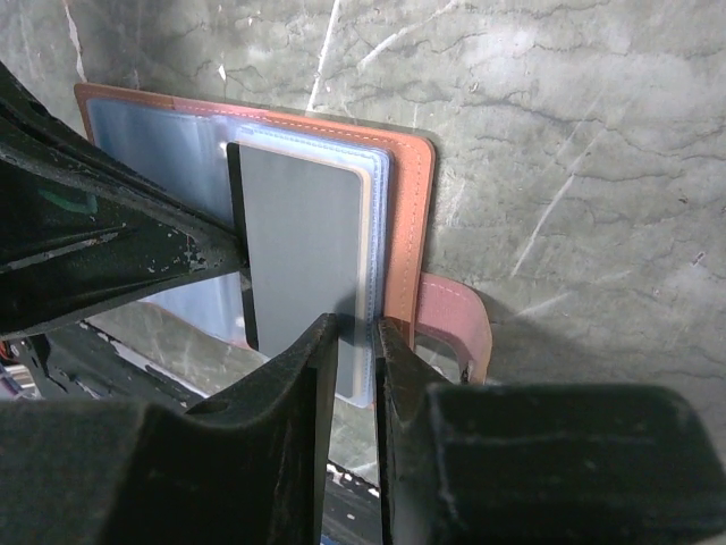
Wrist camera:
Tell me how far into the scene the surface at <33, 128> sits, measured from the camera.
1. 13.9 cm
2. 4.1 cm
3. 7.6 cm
1

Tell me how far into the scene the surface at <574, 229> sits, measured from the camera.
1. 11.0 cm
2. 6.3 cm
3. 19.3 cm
1

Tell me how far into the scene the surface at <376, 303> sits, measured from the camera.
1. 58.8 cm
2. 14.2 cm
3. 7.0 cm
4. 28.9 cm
2

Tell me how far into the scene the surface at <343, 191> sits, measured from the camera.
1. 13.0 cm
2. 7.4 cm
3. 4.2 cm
1

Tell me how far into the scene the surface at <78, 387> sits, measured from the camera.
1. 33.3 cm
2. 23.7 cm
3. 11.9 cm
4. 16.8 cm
1

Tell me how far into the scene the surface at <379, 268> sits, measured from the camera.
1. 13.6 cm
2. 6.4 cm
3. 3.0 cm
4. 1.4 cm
1

